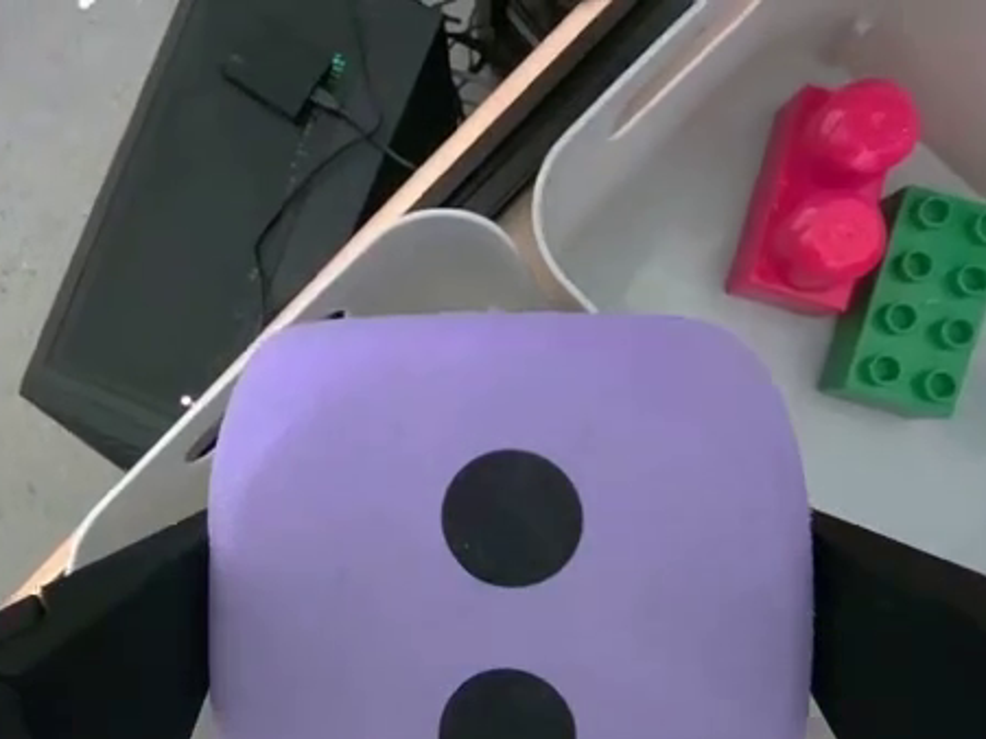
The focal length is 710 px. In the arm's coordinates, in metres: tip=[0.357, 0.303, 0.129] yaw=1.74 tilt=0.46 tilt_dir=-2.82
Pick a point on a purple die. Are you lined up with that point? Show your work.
Purple die: pixel (510, 547)
Spot straight below the gripper: (493, 524)
Gap right in the image ≈ 0.002 m
Gap up in the image ≈ -0.001 m
Image right, in the arm's axes = (cos(yaw), sin(yaw)) = (cos(1.74), sin(1.74)) = (-0.168, 0.986)
Image up, in the arm's axes = (-sin(yaw), cos(yaw)) = (-0.986, -0.168)
Move = gap right × image right + gap up × image up = 0.002 × (-0.168, 0.986) + (-0.001) × (-0.986, -0.168) = (0.001, 0.002) m
Goal = tip + move = (0.357, 0.303) + (0.001, 0.002) = (0.358, 0.305) m
Length of the move = √(0.001² + 0.002²) = 0.002 m
Lined up (within 0.02 m)? 0.002 < 0.02, so yes
